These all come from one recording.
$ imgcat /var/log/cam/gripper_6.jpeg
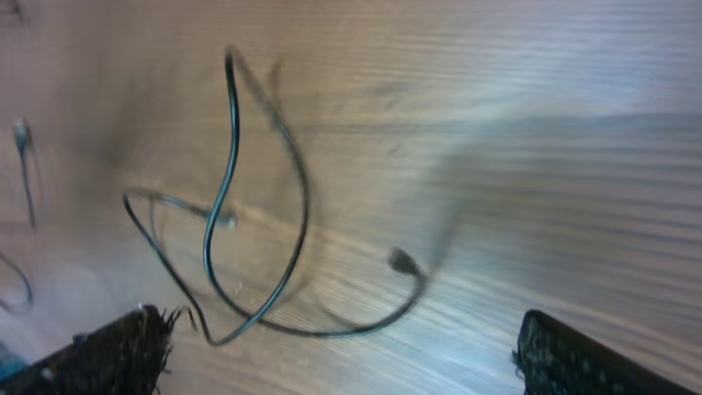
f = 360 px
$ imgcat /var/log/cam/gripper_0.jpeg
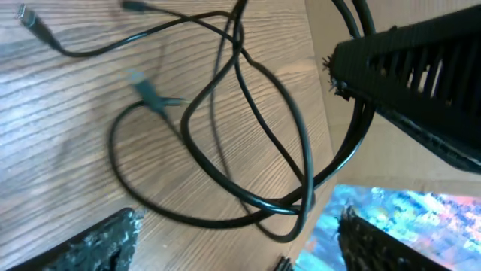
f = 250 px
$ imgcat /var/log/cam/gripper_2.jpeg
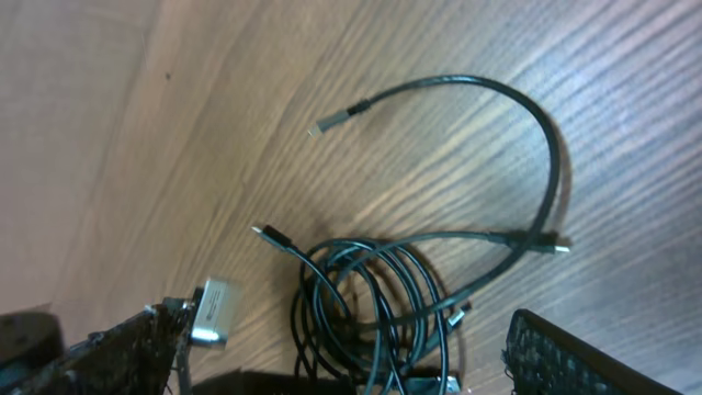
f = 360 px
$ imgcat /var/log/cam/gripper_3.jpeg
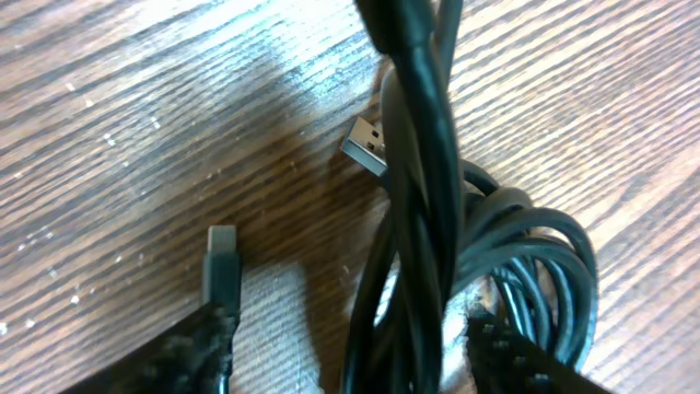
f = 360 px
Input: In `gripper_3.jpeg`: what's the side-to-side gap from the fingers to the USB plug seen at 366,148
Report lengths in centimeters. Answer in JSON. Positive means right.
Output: {"right_cm": 0.5}
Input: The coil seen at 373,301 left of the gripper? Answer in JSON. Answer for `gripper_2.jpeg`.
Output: {"result": false}
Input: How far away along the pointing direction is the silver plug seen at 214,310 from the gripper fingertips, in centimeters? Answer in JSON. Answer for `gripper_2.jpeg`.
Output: {"result_cm": 10.5}
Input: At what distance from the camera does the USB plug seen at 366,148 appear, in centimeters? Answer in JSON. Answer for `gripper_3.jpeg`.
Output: {"result_cm": 10.2}
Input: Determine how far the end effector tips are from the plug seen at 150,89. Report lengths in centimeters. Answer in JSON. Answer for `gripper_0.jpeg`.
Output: {"result_cm": 24.5}
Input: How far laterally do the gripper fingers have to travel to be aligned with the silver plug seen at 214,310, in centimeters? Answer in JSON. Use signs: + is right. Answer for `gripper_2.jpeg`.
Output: {"right_cm": -8.7}
